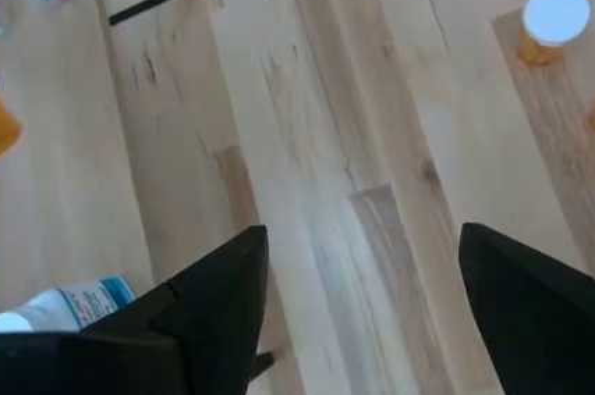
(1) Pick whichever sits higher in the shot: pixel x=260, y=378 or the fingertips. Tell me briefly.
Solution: The fingertips are higher in the shot.
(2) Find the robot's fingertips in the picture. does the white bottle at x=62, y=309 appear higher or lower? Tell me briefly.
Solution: In the picture, the white bottle at x=62, y=309 appears lower than the robot's fingertips.
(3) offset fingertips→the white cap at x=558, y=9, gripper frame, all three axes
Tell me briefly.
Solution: Approximately 16.5 cm right, 5.3 cm up and 26.0 cm forward.
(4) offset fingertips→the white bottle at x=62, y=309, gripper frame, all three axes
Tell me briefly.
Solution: Approximately 15.1 cm left, 9.9 cm down and 10.4 cm forward.
